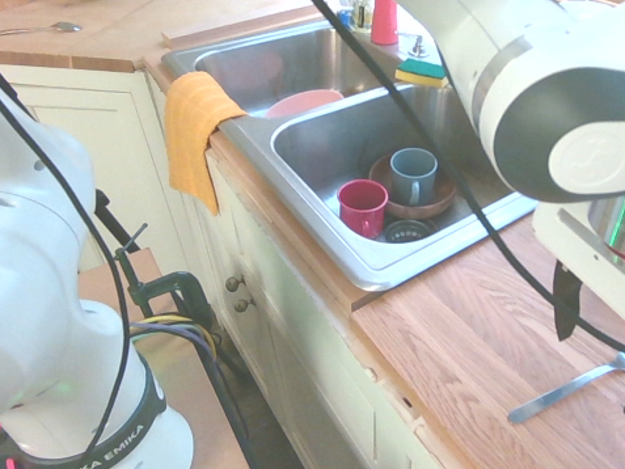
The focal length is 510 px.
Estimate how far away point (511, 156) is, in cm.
27.3
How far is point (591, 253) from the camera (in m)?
0.407
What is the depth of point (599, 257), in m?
0.400
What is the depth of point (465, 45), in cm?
34.0
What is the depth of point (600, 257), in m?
0.399
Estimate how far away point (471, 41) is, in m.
0.334
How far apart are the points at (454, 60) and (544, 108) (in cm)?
11.2
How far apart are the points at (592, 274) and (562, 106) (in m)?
0.213
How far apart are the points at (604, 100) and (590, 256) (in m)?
0.201
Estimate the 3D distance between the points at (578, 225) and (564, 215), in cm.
1.7
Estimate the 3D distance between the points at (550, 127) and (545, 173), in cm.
2.7
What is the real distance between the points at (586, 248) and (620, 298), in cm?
4.4
